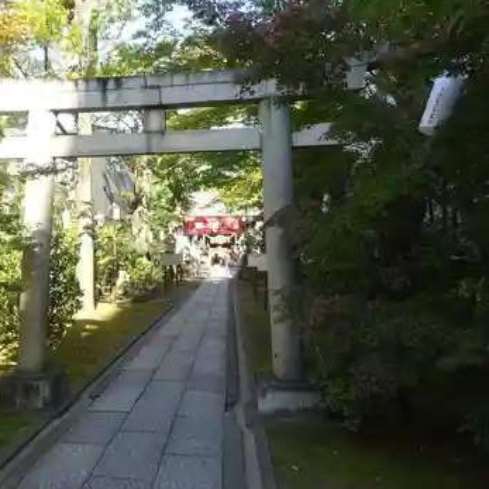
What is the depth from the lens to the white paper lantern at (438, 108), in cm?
395.7
